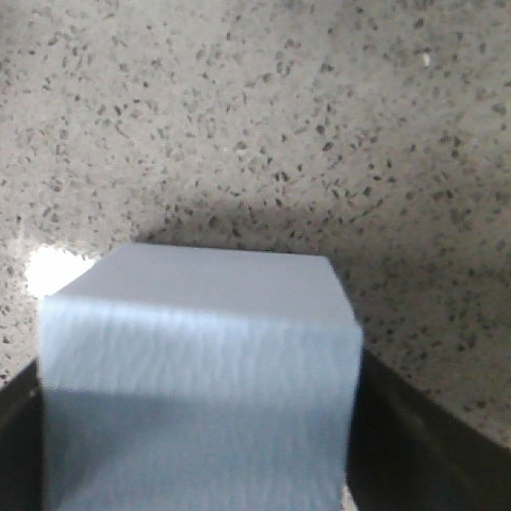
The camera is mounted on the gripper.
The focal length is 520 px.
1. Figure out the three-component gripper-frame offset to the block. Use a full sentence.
In the tool frame, the block is offset from the fingertips by 0.3 centimetres left, 1.6 centimetres up and 1.5 centimetres back.
